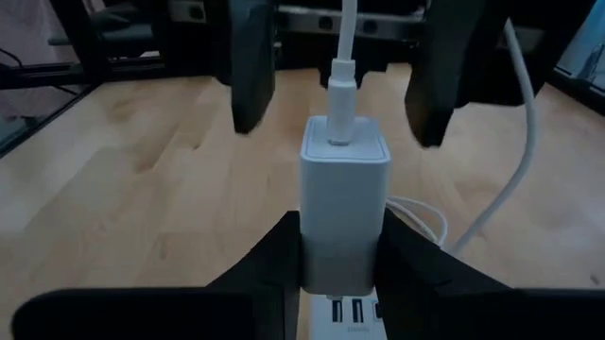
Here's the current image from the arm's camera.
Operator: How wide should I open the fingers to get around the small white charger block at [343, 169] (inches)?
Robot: 0.9
